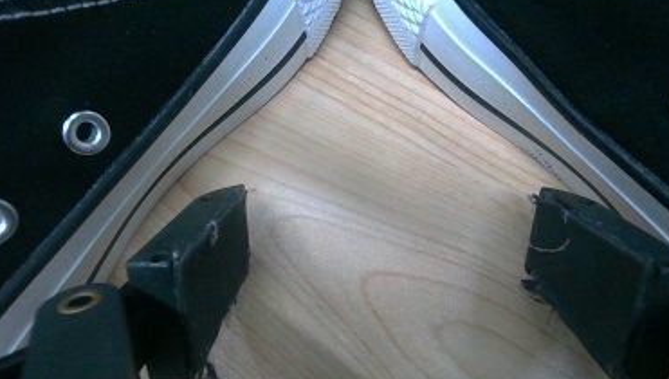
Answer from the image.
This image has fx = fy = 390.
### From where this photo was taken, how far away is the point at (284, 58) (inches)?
4.8 inches

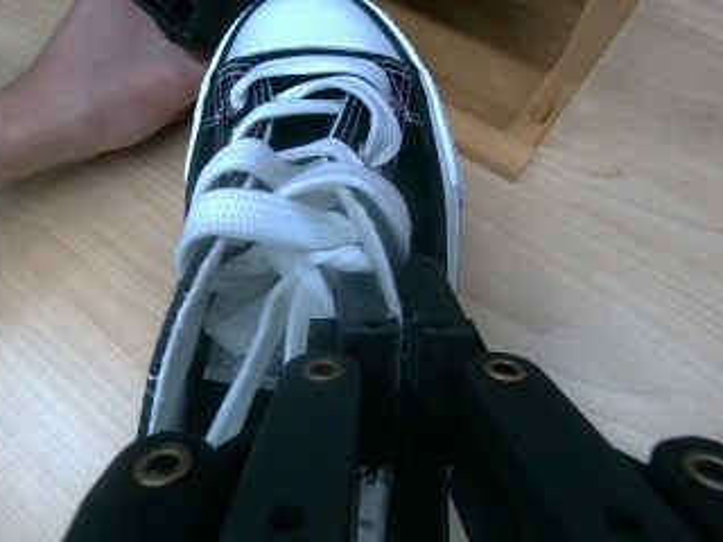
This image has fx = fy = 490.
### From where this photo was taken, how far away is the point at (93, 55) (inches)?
8.8 inches

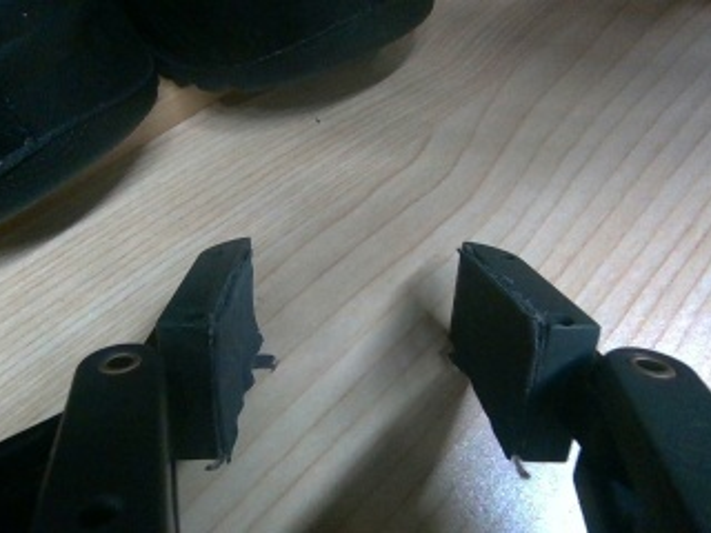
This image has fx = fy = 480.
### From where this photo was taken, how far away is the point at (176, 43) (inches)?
4.4 inches

